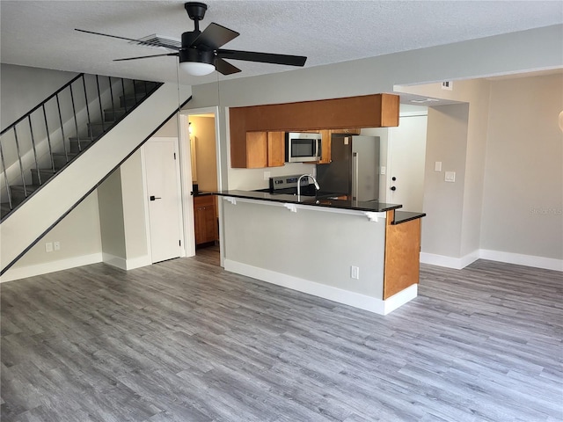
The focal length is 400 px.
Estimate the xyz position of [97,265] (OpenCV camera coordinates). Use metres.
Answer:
(-2.65, 0.78, 5.76)

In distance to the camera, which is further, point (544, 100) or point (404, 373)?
point (544, 100)

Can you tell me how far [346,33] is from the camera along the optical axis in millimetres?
3018

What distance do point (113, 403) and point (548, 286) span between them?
4.65 metres

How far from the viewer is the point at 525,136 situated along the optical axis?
17.2 feet

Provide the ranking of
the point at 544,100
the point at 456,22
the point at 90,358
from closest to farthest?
the point at 456,22
the point at 90,358
the point at 544,100

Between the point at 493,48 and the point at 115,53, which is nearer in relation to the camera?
the point at 493,48

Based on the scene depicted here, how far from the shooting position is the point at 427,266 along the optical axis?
540 centimetres

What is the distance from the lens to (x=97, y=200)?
5809mm

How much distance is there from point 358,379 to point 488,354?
114cm

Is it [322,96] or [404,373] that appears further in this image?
[322,96]

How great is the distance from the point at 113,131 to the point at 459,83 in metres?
4.12

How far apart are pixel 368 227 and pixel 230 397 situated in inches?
81.1

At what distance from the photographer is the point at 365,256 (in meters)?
4.00

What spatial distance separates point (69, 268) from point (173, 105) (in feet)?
8.90

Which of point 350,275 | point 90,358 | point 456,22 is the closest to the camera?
point 456,22

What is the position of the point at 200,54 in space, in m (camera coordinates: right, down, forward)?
(-0.47, -0.90, 2.31)

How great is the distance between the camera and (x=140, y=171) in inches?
215

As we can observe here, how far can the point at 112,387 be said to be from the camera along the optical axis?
280cm

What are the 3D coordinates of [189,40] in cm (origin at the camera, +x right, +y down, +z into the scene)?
(-52, -96, 225)

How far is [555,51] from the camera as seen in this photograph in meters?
2.80

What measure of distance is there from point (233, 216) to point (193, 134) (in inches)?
87.5

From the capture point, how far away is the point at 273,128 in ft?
15.9
